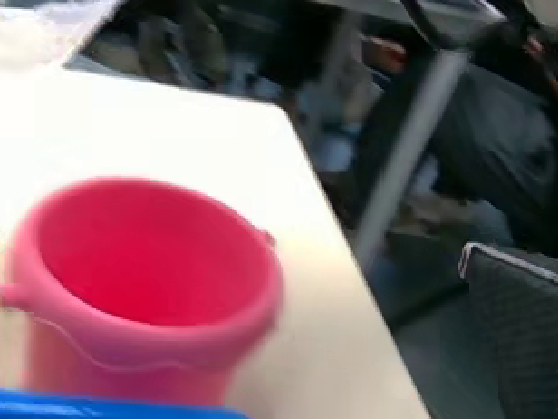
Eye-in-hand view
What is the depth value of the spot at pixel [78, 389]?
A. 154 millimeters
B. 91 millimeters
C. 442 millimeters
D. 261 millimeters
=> D. 261 millimeters
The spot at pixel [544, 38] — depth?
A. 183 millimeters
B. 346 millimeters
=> B. 346 millimeters
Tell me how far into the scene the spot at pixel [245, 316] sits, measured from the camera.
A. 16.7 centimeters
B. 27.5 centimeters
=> B. 27.5 centimeters
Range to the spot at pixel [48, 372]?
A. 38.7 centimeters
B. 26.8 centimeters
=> B. 26.8 centimeters
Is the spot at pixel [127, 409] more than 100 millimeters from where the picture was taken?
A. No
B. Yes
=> B. Yes
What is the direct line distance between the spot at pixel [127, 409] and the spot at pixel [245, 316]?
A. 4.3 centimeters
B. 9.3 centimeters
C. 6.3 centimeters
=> C. 6.3 centimeters
